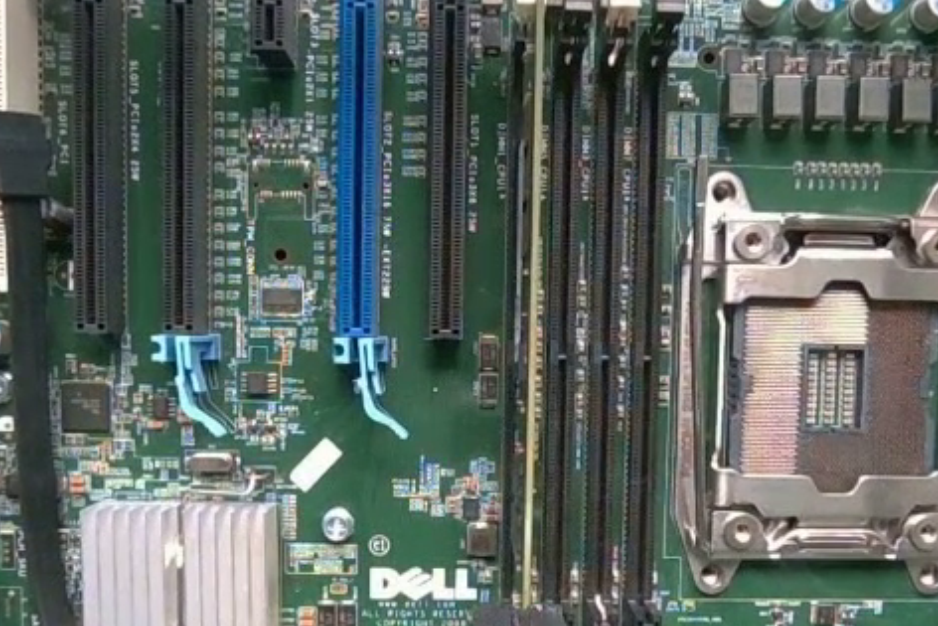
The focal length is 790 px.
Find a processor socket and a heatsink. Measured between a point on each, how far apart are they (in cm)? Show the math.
Processor socket: pixel (829, 336), depth ≈ 19.0 cm
Heatsink: pixel (181, 577), depth ≈ 18.4 cm
Offset across the image ≈ 16.6 cm
Depth offset = 19.0 − 18.4 = 0.6 cm
Total distance = √(offset across the image² + depth offset²) = √(16.6² + 0.6²) = 16.6 cm
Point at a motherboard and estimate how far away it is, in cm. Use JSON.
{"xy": [511, 253], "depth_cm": 18.9}
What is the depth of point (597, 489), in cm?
19.0
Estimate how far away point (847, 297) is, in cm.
18.9
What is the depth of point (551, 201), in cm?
18.8
